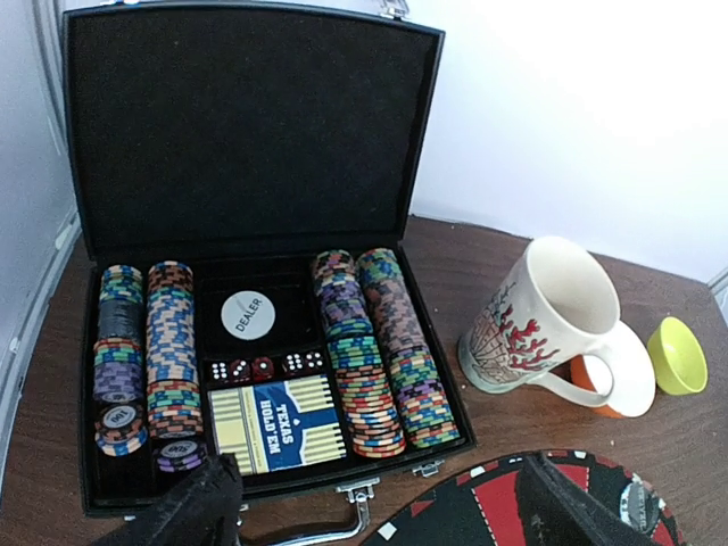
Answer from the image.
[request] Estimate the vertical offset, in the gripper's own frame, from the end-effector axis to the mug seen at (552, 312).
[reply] Down by 3 cm.
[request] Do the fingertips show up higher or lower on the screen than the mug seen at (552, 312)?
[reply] Lower.
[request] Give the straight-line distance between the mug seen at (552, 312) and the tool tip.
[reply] 19 cm.
